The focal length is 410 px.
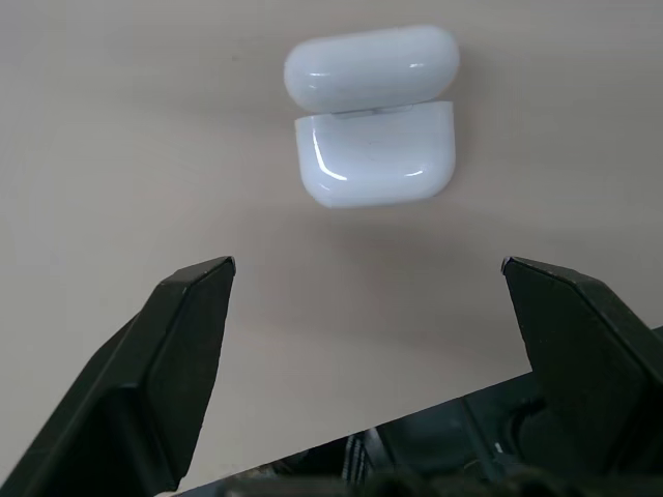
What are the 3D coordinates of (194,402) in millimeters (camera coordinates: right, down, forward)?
(-25, 27, 73)

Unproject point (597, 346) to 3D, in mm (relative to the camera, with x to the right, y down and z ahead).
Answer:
(44, 16, 67)

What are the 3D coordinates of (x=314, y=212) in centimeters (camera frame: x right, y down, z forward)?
(-0.6, -1.2, 13.3)

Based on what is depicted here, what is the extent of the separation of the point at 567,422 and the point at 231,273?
7.6 cm

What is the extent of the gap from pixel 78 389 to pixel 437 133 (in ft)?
0.353

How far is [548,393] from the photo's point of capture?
77mm

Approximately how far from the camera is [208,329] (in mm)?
81

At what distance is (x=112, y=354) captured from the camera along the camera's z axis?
6.2cm

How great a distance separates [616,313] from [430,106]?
7.6 centimetres

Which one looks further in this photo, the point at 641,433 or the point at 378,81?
the point at 378,81

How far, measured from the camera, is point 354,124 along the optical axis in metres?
0.120

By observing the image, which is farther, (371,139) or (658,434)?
(371,139)

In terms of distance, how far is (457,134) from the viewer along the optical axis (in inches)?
5.13

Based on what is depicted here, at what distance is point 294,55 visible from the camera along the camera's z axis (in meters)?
0.107

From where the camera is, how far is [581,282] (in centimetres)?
7.5

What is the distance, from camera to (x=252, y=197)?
0.134m

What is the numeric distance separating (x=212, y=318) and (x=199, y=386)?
0.047 feet

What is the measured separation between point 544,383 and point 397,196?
6.6 centimetres

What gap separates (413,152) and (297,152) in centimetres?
3.8

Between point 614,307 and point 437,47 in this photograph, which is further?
point 437,47

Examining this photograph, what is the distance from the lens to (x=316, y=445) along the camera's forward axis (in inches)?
5.64
